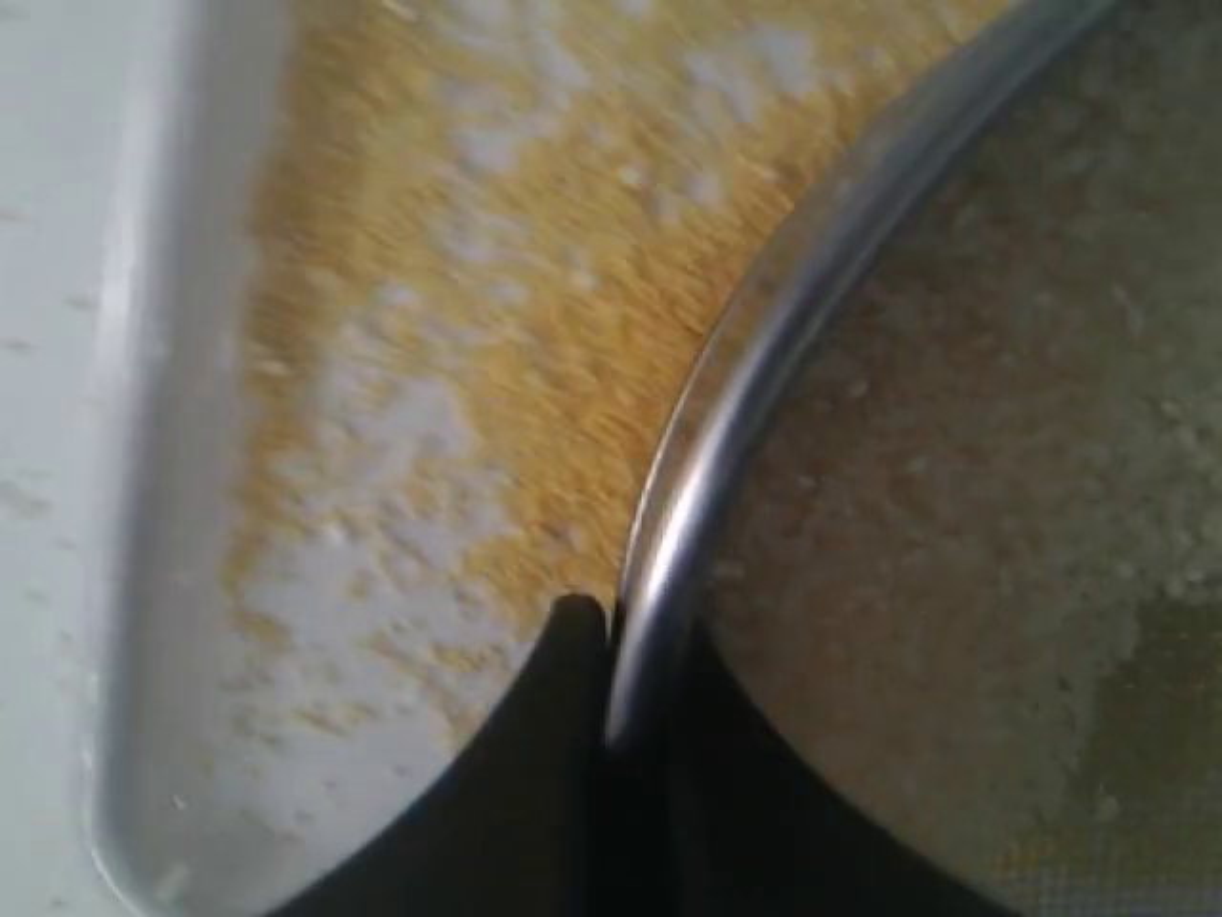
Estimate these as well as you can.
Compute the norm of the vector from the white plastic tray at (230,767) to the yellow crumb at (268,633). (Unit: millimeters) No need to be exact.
25 mm
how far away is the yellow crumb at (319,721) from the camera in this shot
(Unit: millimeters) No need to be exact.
161 mm
